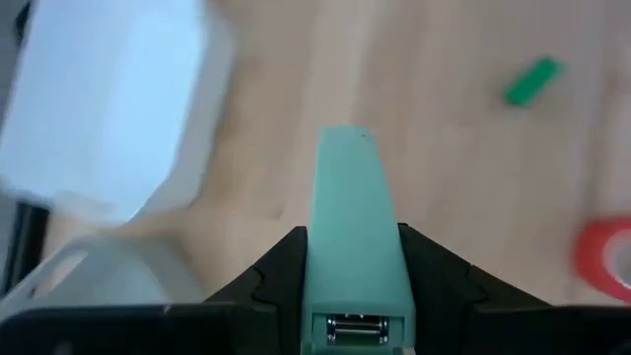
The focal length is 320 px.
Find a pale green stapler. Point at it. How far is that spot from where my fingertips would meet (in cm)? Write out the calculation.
Where the fingertips would meet: pixel (347, 236), depth ≈ 11.0 cm
Pale green stapler: pixel (350, 217), depth ≈ 10.1 cm
Forward = object depth - fingertip depth = 10.1 - 11.0 = -0.9 cm
Right of the fingertips ≈ 0.0 cm
Down from the fingertips ≈ -0.7 cm
Straight-line distance = √(forward² + right² + down²) = √((-0.9)² + 0.0² + (-0.7)²) = 1.1 cm
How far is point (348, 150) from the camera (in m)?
0.14
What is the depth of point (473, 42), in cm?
26.4
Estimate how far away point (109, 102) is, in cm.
31.7
